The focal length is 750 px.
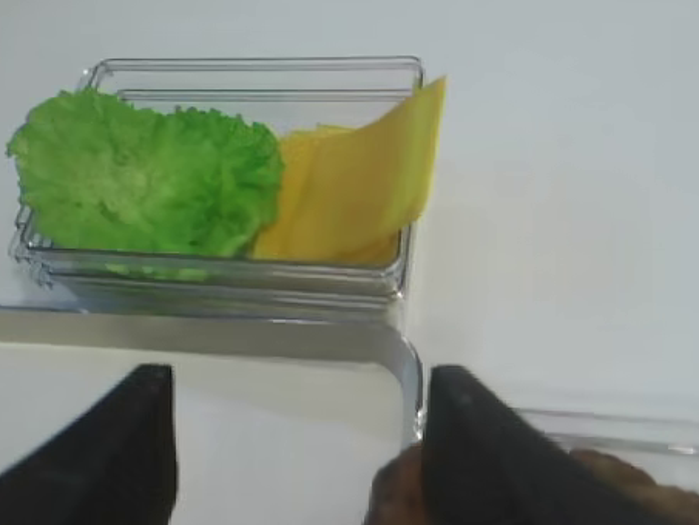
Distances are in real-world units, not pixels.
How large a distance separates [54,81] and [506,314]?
363 mm

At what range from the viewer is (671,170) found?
42.1 cm

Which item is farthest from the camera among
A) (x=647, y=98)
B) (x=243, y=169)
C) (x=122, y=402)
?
(x=647, y=98)

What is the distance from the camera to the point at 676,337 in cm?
36.7

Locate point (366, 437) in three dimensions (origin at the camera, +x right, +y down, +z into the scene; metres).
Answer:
(0.008, 0.083, 0.356)

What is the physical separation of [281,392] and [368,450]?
5.3 centimetres

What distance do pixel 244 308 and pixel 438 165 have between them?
0.148m

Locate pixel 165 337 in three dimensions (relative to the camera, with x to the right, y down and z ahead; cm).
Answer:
(-9.6, 3.9, 38.9)

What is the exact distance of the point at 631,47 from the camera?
476 mm

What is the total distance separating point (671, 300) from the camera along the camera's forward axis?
378 millimetres

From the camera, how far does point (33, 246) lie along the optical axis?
1.185 feet

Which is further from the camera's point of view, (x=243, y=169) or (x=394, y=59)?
(x=394, y=59)

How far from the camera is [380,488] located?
0.271m

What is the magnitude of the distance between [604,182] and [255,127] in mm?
194

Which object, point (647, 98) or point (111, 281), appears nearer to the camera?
point (111, 281)

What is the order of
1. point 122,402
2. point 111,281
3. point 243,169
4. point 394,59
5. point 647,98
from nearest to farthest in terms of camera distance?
1. point 122,402
2. point 111,281
3. point 243,169
4. point 647,98
5. point 394,59

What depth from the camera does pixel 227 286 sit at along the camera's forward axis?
373 mm

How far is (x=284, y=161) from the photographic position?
1.358ft

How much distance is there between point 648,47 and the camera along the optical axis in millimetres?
474

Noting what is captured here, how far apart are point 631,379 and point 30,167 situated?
1.008ft

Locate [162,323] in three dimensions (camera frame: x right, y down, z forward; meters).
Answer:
(-0.096, 0.031, 0.383)

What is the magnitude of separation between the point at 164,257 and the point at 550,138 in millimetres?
231

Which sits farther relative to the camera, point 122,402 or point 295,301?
point 295,301
